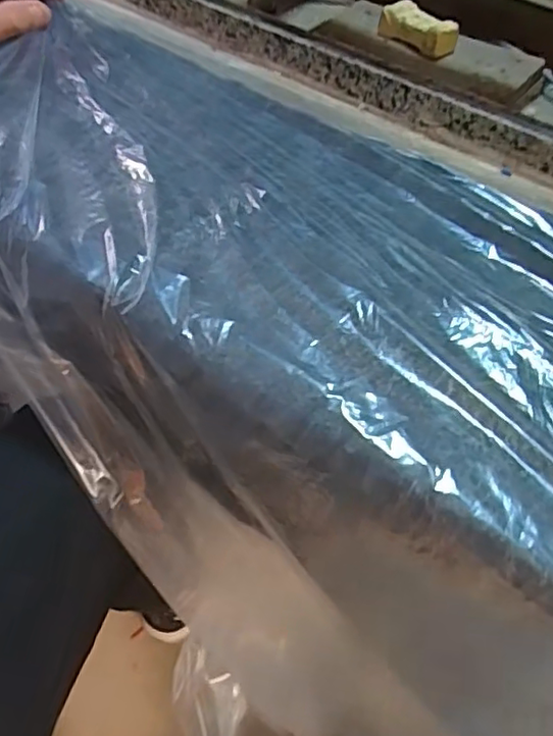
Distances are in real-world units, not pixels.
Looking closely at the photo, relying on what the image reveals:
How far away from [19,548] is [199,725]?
0.373 metres

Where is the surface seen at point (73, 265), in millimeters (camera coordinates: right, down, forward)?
(-103, -52, 328)

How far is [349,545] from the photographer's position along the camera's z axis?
319 mm

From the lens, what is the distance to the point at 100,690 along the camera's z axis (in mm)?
870

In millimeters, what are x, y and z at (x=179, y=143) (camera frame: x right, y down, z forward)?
(-58, -135, 387)

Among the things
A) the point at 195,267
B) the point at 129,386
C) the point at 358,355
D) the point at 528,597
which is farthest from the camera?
the point at 129,386

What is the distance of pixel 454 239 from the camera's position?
13.47 inches

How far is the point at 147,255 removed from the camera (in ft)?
1.089

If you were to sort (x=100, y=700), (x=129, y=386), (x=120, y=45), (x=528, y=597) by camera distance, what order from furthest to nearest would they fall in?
1. (x=100, y=700)
2. (x=120, y=45)
3. (x=129, y=386)
4. (x=528, y=597)

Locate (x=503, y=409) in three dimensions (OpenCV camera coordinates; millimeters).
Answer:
(99, 18, 279)

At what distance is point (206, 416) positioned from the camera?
0.318 m

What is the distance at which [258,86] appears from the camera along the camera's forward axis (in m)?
0.428

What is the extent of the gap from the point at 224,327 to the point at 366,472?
0.308 feet

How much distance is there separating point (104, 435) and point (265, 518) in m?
0.117

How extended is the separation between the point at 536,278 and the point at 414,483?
0.137 meters

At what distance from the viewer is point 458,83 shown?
42.1 cm

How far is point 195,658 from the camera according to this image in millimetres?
699

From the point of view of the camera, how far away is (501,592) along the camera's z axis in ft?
0.868

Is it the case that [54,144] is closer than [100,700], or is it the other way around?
[54,144]

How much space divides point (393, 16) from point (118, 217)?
23.5 centimetres

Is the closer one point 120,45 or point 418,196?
point 418,196

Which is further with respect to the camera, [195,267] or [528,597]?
[195,267]

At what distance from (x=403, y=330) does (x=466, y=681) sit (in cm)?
18.8
